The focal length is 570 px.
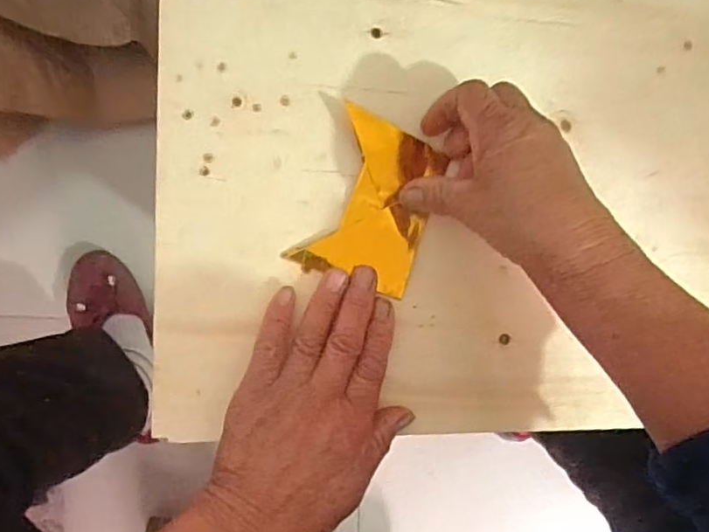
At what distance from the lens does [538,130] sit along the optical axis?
0.987 ft

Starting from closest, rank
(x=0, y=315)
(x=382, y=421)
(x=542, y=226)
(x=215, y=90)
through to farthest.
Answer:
(x=542, y=226)
(x=382, y=421)
(x=215, y=90)
(x=0, y=315)

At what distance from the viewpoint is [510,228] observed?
290mm

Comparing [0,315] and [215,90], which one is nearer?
[215,90]

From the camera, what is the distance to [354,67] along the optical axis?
1.202ft

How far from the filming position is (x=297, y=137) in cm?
35.4

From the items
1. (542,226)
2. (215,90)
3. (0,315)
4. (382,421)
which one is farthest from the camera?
(0,315)

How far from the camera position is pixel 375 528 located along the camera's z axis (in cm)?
74.5

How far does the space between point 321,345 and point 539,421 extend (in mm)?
152

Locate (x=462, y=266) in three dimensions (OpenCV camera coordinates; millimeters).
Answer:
(66, 1, 355)

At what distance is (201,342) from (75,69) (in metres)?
0.523

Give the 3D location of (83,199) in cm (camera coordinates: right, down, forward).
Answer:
(-33.7, -8.1, 71.5)

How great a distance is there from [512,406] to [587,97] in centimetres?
21.3

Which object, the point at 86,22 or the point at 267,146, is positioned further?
the point at 86,22

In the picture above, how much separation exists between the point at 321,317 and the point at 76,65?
55.3 centimetres

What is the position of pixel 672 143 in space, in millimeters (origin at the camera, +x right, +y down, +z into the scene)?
(219, -83, 406)

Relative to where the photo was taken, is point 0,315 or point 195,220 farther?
point 0,315

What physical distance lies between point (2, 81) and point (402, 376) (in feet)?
1.983

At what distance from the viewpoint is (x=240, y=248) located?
1.106 ft

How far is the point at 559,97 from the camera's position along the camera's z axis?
1.276ft

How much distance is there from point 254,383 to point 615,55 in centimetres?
32.6

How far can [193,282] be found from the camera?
329mm

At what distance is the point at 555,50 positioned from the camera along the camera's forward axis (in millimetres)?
394
